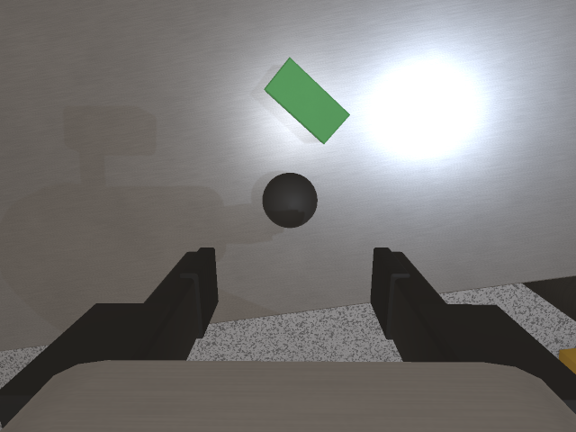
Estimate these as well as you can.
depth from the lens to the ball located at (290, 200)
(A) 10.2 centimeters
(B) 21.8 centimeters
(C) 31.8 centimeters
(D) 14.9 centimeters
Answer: B
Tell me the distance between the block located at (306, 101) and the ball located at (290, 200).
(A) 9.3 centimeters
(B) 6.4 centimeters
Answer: B
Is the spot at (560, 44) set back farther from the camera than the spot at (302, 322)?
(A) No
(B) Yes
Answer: A
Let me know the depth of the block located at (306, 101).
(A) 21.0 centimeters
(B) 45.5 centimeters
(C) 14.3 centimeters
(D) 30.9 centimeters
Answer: A
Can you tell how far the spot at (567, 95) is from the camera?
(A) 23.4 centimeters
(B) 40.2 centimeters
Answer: A
